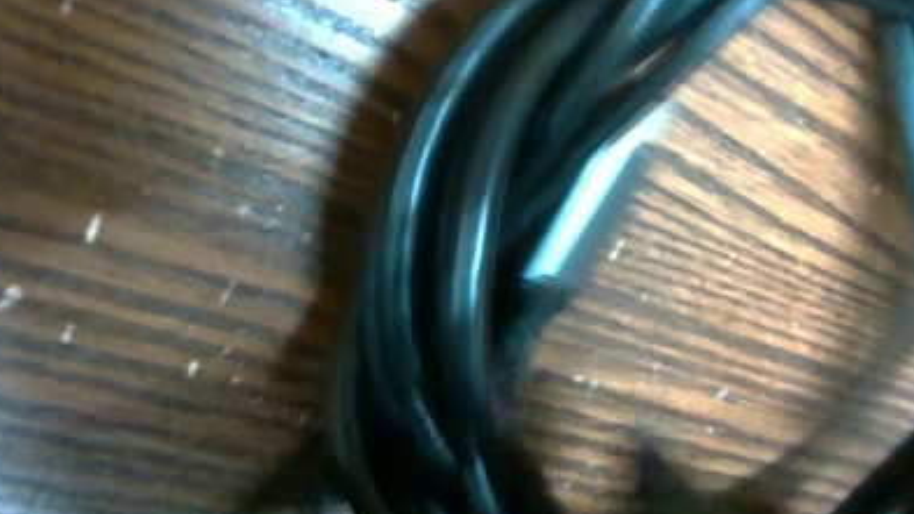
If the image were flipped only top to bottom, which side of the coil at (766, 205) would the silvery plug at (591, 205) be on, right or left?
Left.

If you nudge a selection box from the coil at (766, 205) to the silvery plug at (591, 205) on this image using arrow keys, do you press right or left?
Left.

